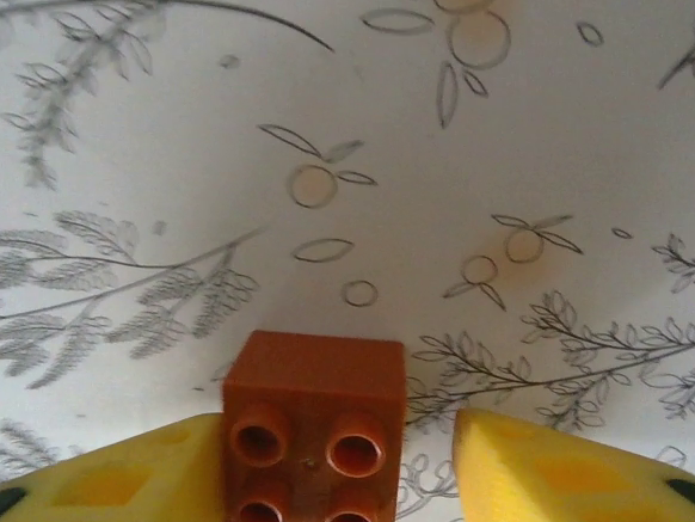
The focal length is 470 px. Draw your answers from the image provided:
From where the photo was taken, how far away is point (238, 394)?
0.080 metres

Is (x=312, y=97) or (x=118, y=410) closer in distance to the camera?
(x=312, y=97)

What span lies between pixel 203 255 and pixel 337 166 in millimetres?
32

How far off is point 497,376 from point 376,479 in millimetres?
32

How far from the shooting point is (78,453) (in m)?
0.111

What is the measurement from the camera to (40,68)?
0.083 m

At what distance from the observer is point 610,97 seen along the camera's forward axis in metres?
0.076

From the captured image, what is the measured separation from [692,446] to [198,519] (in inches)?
3.80

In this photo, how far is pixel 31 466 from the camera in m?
0.114

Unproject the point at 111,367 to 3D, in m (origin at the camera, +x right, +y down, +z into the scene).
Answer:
(-0.053, 0.024, 0.102)

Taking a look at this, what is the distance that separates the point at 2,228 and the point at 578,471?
0.116 metres

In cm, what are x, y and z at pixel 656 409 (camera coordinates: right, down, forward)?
(6.2, 3.0, 9.4)

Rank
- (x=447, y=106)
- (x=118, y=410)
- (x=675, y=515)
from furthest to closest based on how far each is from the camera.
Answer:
1. (x=118, y=410)
2. (x=447, y=106)
3. (x=675, y=515)

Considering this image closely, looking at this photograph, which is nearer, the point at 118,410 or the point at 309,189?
the point at 309,189

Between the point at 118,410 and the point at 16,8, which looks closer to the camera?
the point at 16,8

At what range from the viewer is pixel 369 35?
77 millimetres

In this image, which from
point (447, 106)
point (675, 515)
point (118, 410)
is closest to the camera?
point (675, 515)

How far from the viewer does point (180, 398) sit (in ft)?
0.339

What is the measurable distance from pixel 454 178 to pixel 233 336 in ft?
0.178

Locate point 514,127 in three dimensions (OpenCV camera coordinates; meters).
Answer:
(0.028, -0.023, 0.079)

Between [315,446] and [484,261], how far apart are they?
4.5 cm

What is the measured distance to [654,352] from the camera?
90 millimetres

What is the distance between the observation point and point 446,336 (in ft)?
0.304
